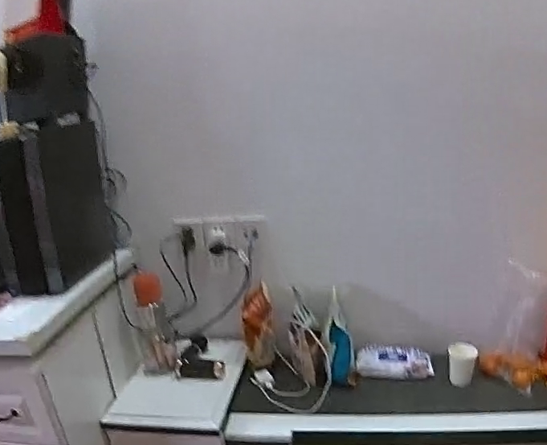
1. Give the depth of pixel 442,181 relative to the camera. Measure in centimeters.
117.2
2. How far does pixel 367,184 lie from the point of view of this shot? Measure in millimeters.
1207
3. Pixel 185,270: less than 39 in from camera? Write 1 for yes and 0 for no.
0
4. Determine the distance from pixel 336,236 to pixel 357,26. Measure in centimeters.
53.2
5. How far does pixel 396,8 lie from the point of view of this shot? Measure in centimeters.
110.2
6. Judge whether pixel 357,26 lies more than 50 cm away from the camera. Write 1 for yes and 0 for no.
1
